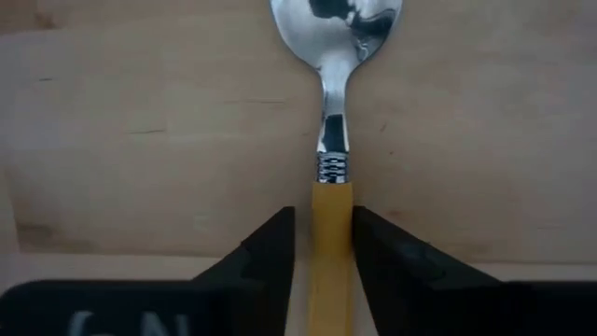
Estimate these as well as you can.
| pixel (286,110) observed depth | 0.103 m |
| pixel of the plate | Not in frame |
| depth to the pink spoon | Pink spoon not found |
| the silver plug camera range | Not found |
